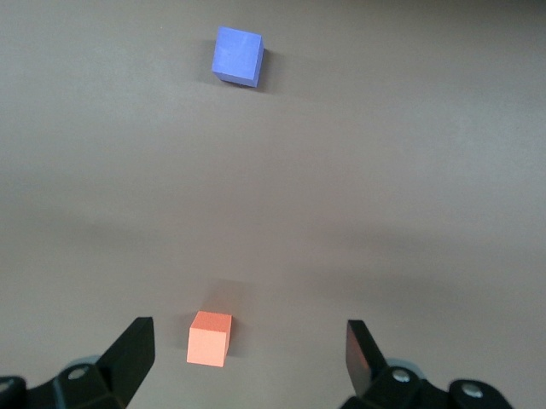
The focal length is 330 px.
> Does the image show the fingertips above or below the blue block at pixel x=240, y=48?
Below.
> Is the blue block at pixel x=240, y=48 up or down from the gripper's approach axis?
Up.
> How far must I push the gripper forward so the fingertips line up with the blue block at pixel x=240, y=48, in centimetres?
31.6 cm.
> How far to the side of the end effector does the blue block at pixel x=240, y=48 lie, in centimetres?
Left by 3.4 cm.
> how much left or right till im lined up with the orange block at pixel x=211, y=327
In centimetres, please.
Left by 9.1 cm.
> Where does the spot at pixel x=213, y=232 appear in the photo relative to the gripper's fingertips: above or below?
Above.
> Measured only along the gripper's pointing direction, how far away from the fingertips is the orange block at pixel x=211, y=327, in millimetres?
358 mm.
